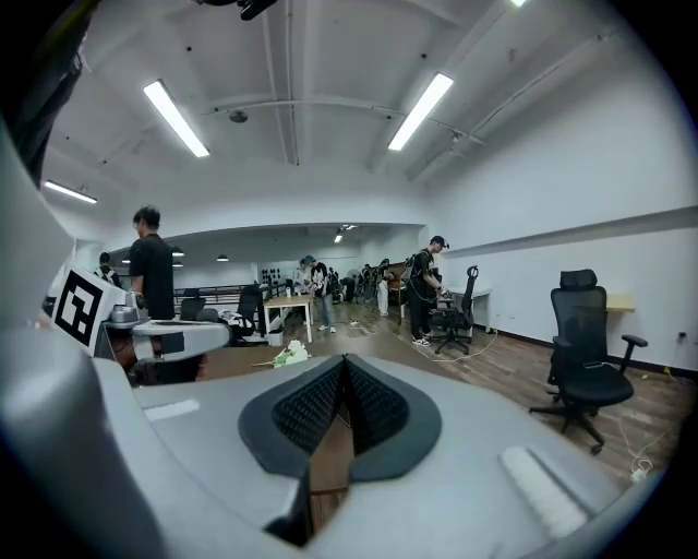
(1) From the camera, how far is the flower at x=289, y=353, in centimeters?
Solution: 68.9 cm
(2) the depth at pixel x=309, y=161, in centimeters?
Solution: 279.4 cm
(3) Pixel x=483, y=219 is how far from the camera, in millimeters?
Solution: 2161 mm
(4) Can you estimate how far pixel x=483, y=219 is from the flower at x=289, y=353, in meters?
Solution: 3.168 m
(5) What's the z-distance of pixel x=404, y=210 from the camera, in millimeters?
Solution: 3285 mm
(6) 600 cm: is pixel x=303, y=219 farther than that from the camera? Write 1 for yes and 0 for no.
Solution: 0
